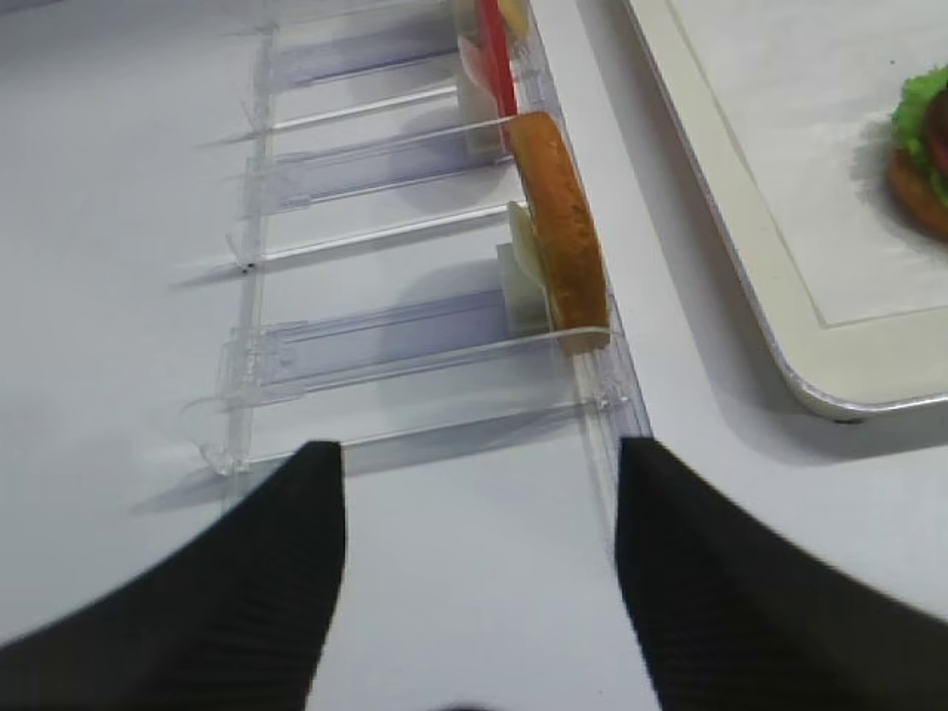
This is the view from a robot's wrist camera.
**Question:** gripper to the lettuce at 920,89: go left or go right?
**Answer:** right

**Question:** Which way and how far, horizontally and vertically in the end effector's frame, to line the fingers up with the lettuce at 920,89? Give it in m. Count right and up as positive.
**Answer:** 0.213, 0.046

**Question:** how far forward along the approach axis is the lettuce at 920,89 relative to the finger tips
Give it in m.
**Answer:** 0.260

